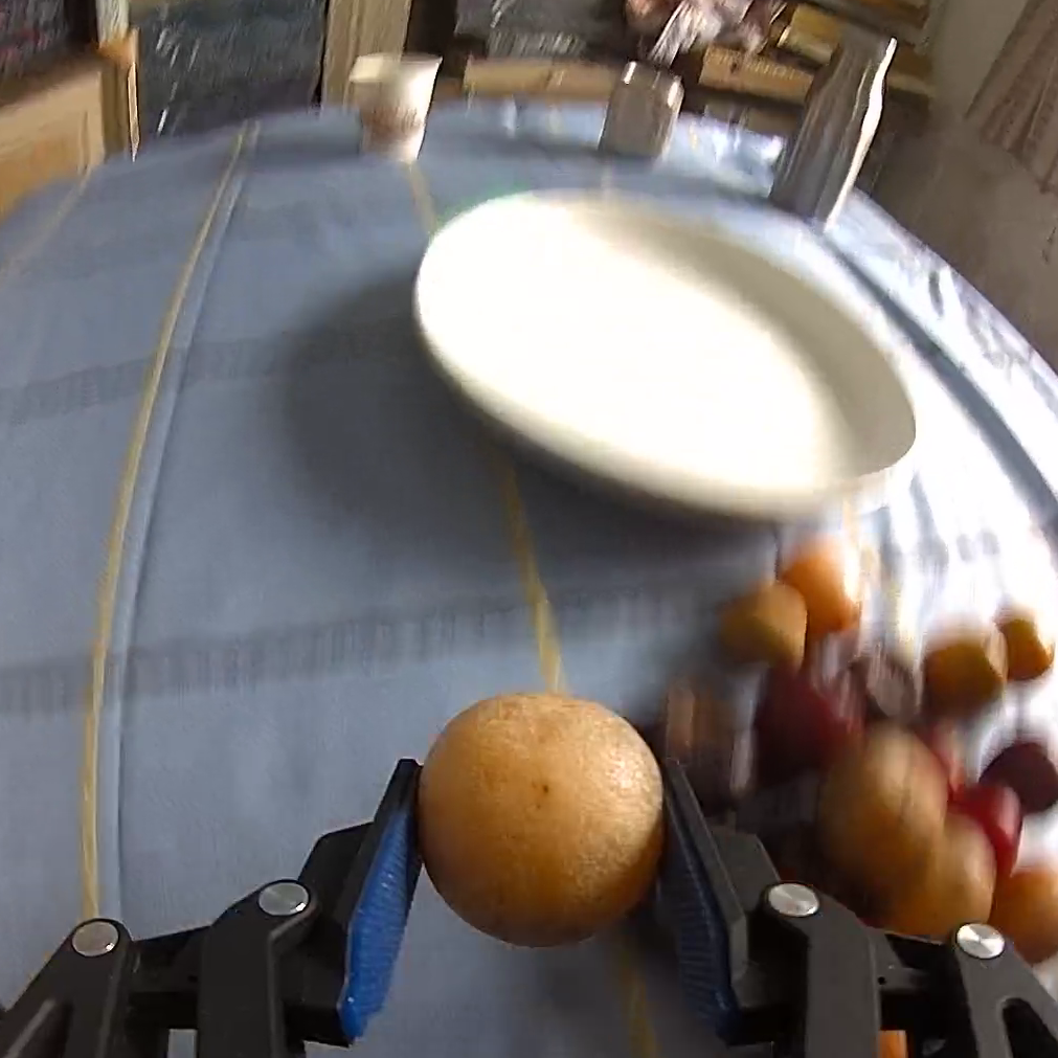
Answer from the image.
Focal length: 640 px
**Question:** I'd like to know the width of the tan fruit at [536, 791].
**Answer:** Around 3.9 cm

**Question:** What's the camera's distance to the tan fruit at [536, 791]?
**Answer:** Around 9.5 cm

**Question:** Depth-wise, the white plate at [629, 338] or the paper cup at [390, 88]: which comes first?
**Answer:** The white plate

